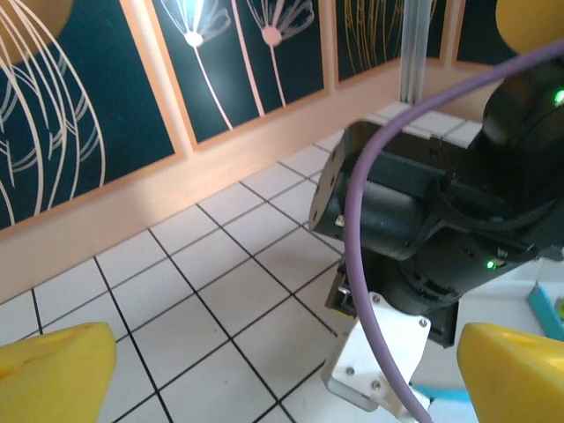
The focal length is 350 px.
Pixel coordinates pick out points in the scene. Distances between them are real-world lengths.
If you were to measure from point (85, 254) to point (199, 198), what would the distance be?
0.219 metres

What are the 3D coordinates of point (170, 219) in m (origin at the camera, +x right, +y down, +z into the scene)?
(-0.204, 0.012, 0.648)

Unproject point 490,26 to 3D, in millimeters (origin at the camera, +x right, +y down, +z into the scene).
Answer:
(428, -380, 703)

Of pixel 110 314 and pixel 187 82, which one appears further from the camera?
pixel 187 82

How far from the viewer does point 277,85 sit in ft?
2.206

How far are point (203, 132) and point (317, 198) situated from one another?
17.81 inches

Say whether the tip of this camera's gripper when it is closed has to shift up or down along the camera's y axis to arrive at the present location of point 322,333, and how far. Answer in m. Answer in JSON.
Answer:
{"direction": "down", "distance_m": 0.112}

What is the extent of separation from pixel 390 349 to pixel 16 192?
1.731 feet

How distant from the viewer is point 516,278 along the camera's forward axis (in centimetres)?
44.0

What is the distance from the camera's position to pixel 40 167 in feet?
1.618

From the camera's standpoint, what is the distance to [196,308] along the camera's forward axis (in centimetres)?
47.9

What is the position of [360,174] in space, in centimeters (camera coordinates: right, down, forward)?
(3.8, -1.9, 16.6)

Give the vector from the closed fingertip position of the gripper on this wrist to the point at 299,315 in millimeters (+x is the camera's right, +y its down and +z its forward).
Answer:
(23, 97, 353)

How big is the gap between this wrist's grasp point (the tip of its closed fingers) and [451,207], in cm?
12.7

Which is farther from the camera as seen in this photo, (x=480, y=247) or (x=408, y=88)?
(x=408, y=88)

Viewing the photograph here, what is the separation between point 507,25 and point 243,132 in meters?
0.560

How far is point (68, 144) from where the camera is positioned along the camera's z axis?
1.646ft

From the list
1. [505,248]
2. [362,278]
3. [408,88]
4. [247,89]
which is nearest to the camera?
[362,278]

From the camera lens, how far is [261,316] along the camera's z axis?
454 mm

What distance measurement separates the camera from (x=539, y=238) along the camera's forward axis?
16.6 cm

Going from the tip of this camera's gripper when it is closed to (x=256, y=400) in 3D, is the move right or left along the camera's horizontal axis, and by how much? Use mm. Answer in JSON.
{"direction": "left", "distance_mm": 28}

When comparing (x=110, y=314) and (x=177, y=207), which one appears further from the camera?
(x=177, y=207)

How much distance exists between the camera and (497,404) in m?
0.079

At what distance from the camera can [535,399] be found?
0.223ft

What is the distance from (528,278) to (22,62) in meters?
0.694

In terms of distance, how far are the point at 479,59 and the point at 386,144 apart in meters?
0.739

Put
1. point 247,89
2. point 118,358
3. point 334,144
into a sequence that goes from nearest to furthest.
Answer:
point 118,358 < point 247,89 < point 334,144
